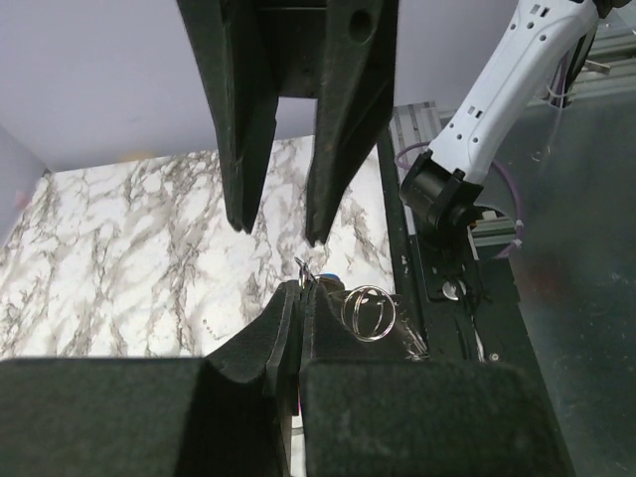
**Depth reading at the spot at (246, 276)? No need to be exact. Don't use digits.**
five hundred ninety-two millimetres

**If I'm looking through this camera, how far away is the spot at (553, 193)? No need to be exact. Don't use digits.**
five hundred eighty-two millimetres

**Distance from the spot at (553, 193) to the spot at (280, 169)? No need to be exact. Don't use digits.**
four hundred forty-seven millimetres

